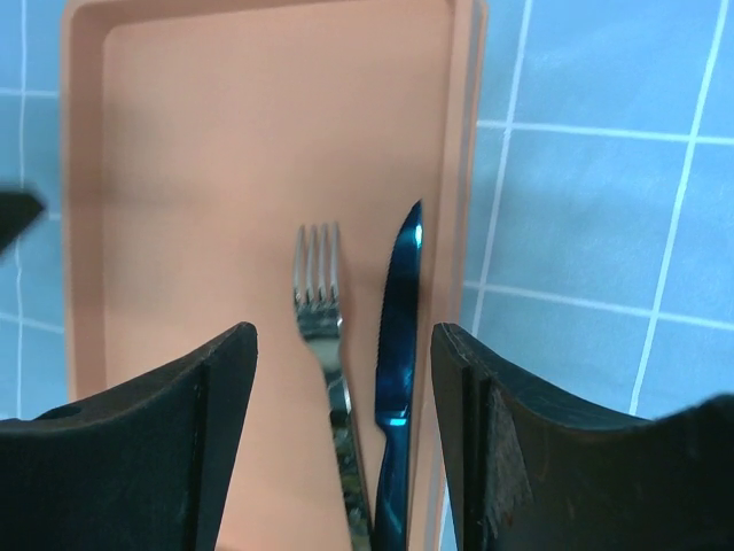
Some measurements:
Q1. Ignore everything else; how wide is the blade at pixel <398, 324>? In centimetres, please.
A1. approx. 2 centimetres

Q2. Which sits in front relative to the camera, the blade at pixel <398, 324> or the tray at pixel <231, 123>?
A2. the blade

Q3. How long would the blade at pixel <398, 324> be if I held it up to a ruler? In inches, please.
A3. approx. 4 inches

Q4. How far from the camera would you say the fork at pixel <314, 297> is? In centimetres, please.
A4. approx. 24 centimetres

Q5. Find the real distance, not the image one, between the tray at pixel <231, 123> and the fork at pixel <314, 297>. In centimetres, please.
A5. approx. 12 centimetres

